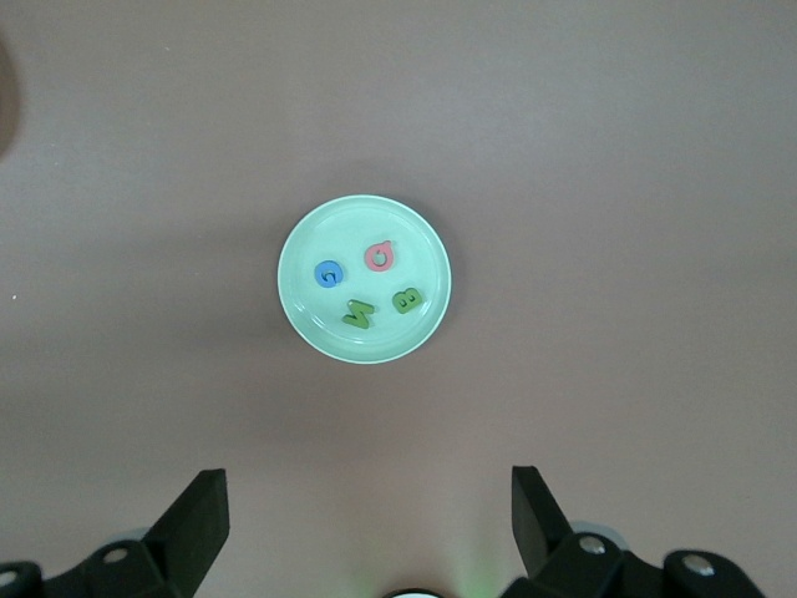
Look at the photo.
To center the plate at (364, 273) on the tool axis, the gripper moves 0.029 m to the left and 0.045 m up.
The remaining forward travel before the fingers are even with the plate is 0.415 m.
